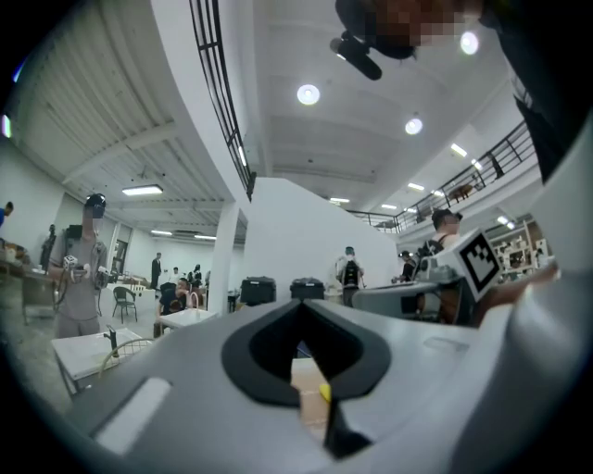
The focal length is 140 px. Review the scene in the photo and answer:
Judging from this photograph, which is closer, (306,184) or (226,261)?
(226,261)

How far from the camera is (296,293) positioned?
221.5 cm

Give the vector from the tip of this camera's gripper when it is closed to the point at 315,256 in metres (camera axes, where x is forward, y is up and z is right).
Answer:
(3.058, -0.563, 0.425)

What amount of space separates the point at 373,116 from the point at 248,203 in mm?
5009

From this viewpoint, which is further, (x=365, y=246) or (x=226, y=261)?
(x=365, y=246)

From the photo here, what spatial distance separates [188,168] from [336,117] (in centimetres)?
475.2

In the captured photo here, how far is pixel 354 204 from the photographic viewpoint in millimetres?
8953

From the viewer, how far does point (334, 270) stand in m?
3.12

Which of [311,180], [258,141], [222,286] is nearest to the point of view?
[222,286]

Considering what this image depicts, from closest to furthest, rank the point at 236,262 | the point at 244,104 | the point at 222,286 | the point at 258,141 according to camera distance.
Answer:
the point at 222,286
the point at 244,104
the point at 258,141
the point at 236,262

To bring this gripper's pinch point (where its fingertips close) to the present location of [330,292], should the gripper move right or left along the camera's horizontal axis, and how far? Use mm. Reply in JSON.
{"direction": "right", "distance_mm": 712}

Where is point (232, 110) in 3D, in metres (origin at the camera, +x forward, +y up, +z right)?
(1.841, 2.073, -1.116)

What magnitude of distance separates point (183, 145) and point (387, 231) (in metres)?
7.55

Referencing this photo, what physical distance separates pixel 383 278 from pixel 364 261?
0.70 metres

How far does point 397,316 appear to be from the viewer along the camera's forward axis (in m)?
0.12

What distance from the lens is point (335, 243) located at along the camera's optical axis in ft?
10.99

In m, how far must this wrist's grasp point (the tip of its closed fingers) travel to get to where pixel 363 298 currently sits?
0.09

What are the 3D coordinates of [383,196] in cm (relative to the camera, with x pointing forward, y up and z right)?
(733.5, 197.6, 507.5)

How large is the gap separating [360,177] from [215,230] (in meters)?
7.10

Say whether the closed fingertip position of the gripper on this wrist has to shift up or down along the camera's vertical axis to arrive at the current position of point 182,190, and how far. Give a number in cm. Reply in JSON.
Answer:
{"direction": "up", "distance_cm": 88.1}

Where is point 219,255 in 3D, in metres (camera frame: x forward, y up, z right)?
(2.053, -0.414, -1.243)

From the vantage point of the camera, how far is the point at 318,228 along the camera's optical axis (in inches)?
134.09

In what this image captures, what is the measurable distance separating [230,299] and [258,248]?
1.47 metres

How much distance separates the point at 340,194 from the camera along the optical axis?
820.1cm

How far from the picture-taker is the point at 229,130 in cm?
199.7

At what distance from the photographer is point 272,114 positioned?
12.984ft

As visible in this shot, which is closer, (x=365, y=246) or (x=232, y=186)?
(x=232, y=186)
